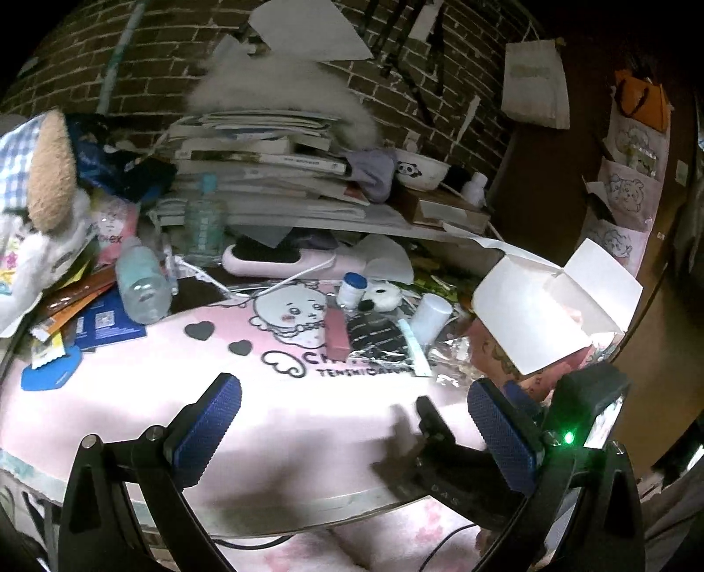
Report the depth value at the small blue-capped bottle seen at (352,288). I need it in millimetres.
312 millimetres

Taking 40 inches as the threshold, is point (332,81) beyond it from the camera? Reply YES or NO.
NO

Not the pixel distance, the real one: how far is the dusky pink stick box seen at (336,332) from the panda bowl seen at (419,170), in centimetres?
31.2 centimetres

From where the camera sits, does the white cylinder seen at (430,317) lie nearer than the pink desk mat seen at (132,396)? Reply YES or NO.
NO

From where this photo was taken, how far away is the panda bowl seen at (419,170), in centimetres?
40.1 centimetres

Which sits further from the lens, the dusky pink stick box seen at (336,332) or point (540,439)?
The dusky pink stick box seen at (336,332)

